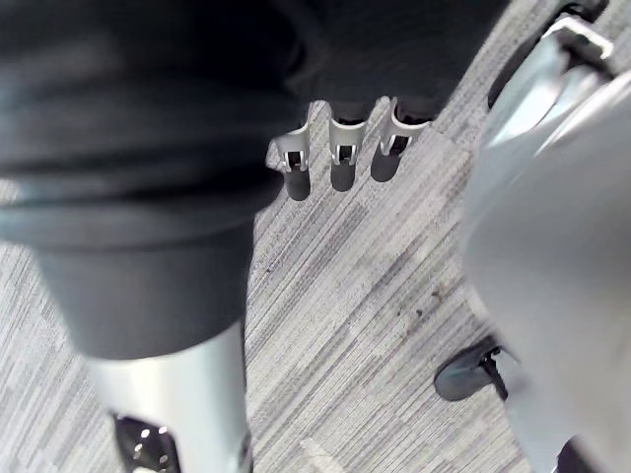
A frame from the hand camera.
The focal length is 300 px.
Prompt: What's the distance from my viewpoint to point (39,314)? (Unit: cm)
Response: around 77.8 centimetres

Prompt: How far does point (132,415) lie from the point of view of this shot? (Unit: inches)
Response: around 2.7 inches

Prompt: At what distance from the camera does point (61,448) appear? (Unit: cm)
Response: around 89.3 centimetres

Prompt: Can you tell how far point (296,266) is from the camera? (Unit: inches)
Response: around 24.3 inches

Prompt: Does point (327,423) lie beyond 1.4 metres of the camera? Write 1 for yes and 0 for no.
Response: 0

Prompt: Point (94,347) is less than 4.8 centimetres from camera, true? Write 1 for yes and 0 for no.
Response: 0

